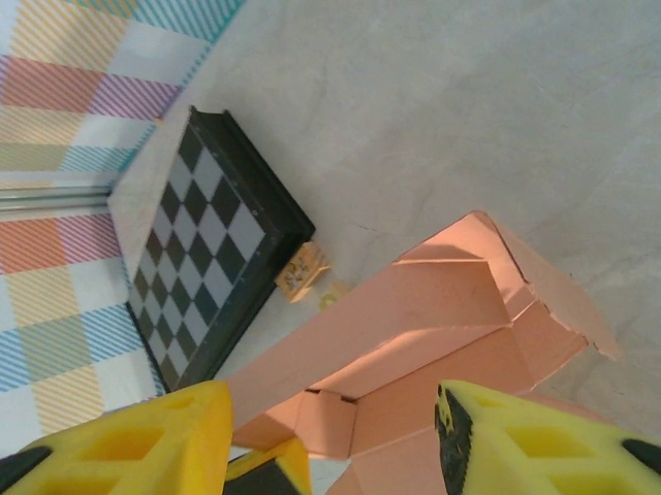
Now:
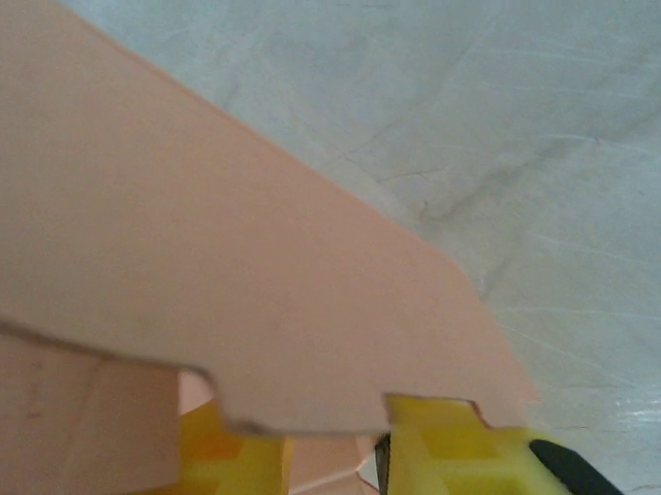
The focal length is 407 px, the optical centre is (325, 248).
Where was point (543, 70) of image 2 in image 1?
[659, 197]
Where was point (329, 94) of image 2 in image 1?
[501, 200]
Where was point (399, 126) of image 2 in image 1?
[552, 224]
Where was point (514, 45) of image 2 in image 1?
[637, 181]
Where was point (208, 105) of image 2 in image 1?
[409, 201]
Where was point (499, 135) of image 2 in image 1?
[626, 235]
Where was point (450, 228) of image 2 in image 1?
[589, 293]
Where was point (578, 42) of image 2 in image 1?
out of view
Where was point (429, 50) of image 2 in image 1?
[575, 179]
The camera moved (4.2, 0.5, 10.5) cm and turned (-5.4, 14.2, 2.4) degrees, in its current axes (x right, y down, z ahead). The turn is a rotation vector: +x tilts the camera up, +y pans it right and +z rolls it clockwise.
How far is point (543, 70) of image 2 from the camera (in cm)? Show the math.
Match in image 1: (659, 197)
Lens distortion: small
Corrected for the turn = (659, 197) rotated by (5.4, -14.2, -2.4) degrees = (517, 158)
Shift in y = 158 - 70 = 88 px
Pixels from centre = 158 - 248 = -90 px
Depth = (focal length × move down - pixels from centre × move ahead) / shift = (407 × 0.5 - (-90) × 10.5) / 88 = (203.5 - (-945)) / 88 = 1148.5 / 88 = 13.1 cm
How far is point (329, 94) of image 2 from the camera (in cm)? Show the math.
Match in image 1: (501, 200)
Lens distortion: small
Corrected for the turn = (501, 200) rotated by (5.4, -14.2, -2.4) degrees = (390, 160)
Shift in y = 160 - 94 = 66 px
Pixels from centre = 160 - 248 = -88 px
Depth = (focal length × move down - pixels from centre × move ahead) / shift = (407 × 0.5 - (-88) × 10.5) / 66 = (203.5 - (-924)) / 66 = 1127.5 / 66 = 17.1 cm
